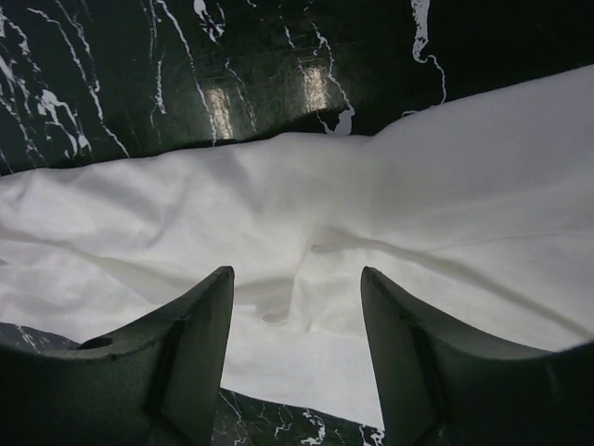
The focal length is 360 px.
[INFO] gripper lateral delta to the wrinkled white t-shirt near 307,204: 0.005 metres right
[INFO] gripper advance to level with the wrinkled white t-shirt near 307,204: 0.034 metres
